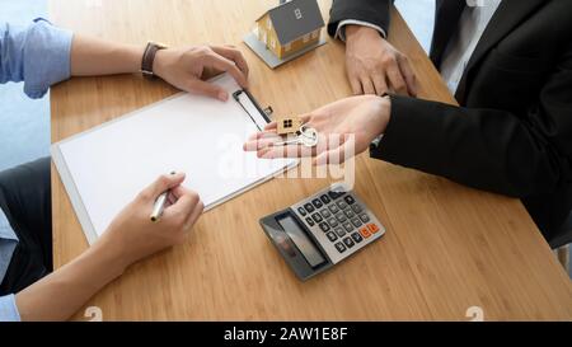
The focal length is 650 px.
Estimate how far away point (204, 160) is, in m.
0.827
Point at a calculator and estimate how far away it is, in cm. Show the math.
Pixel: (322, 230)
Endpoints: (275, 244), (374, 215)
Size in the image = sqrt((374 - 275)^2 + (244 - 215)^2) = 103 px
Physical size ≈ 12.4 cm
Depth = focal length * physical size / size in the image = 650 * 12.4 / 103 = 78.3 cm
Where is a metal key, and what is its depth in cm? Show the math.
Pixel: (303, 139)
Endpoints: (275, 145), (317, 135)
Size in the image = sqrt((317 - 275)^2 + (145 - 135)^2) = 43 px
Physical size ≈ 5.4 cm
Depth = focal length * physical size / size in the image = 650 * 5.4 / 43 = 81.6 cm
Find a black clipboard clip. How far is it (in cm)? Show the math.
Pixel: (251, 99)
Endpoints: (234, 92), (271, 121)
Size in the image = sqrt((271 - 234)^2 + (121 - 92)^2) = 47 px
Physical size ≈ 6.4 cm
Depth = focal length * physical size / size in the image = 650 * 6.4 / 47 = 88.5 cm
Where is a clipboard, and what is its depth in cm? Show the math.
Pixel: (176, 142)
Endpoints: (64, 181), (270, 120)
Size in the image = sqrt((270 - 64)^2 + (181 - 120)^2) = 215 px
Physical size ≈ 27.5 cm
Depth = focal length * physical size / size in the image = 650 * 27.5 / 215 = 83.1 cm
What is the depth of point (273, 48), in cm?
92.3
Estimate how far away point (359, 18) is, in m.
0.942
